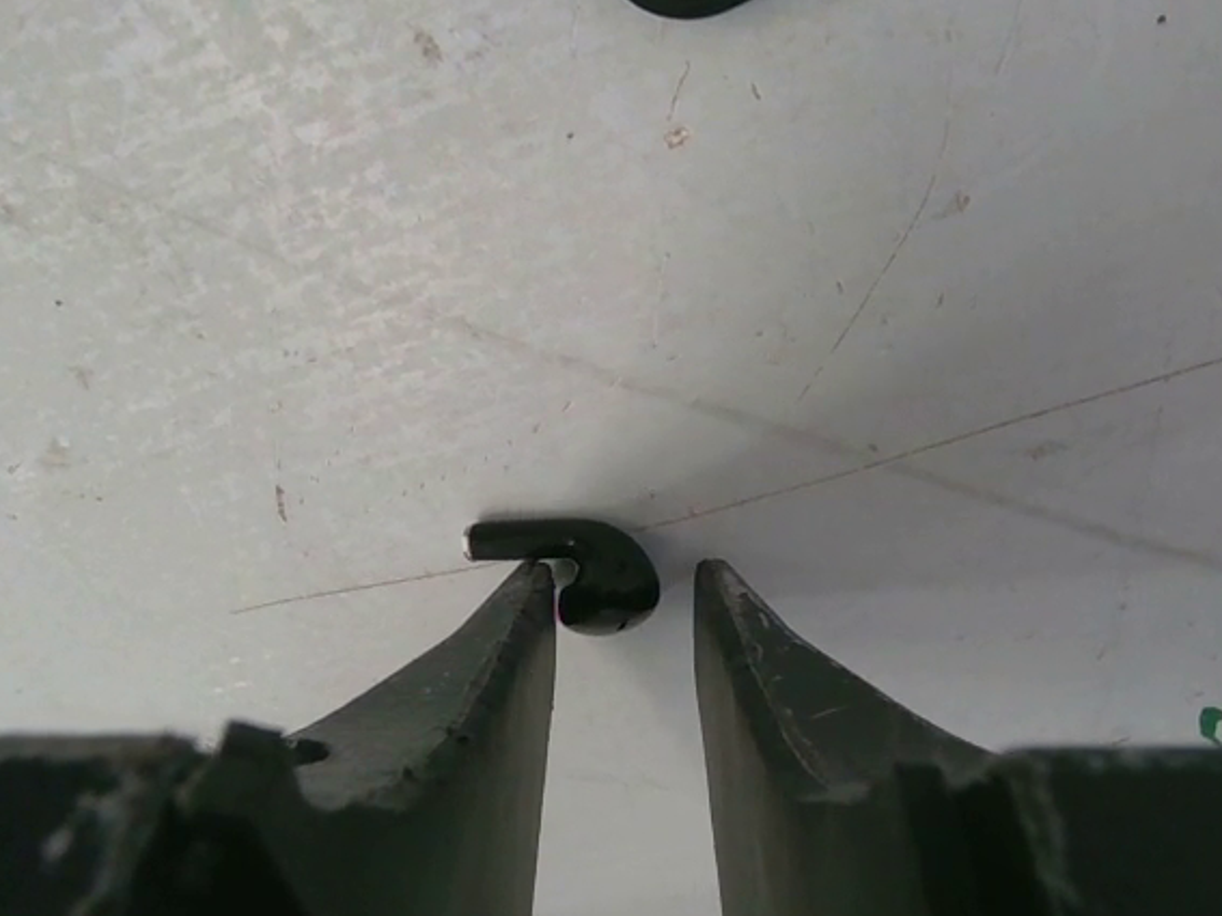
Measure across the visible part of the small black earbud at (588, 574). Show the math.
Real span: about 2.7 cm
Opposite edges: (511, 519), (646, 616)
Span in pixels = sqrt((646 - 511)^2 + (616 - 519)^2) = 166 px
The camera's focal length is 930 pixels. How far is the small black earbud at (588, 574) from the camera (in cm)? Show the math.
Depth = focal length * real span / span in pixels = 930 * 2.7 / 166 = 15.1 cm
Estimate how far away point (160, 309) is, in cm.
13.8
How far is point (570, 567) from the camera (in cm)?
15.1
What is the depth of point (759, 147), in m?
0.118
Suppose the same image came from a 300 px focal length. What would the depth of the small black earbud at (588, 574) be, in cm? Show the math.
Depth = focal length * real span / span in pixels = 300 * 2.7 / 166 = 4.9 cm
